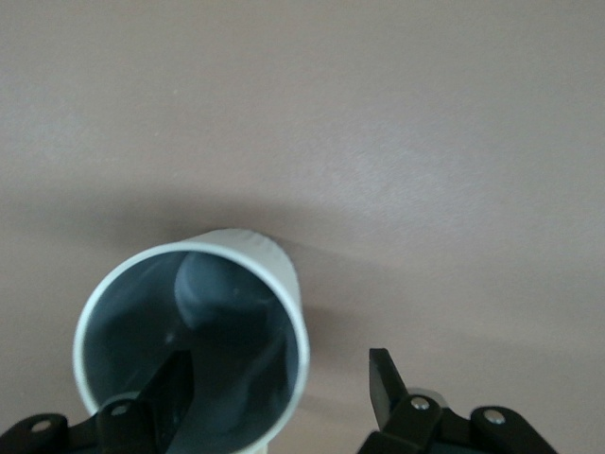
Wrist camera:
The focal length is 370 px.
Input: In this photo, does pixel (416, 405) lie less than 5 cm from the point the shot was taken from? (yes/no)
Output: no
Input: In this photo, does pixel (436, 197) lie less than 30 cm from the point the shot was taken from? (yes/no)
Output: yes
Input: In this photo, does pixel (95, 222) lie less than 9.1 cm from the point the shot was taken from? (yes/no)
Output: no
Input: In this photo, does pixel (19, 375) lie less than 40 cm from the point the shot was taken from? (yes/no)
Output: yes
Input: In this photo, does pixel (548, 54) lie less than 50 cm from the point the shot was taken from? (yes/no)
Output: yes
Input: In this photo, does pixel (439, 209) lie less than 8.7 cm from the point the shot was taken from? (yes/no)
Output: no
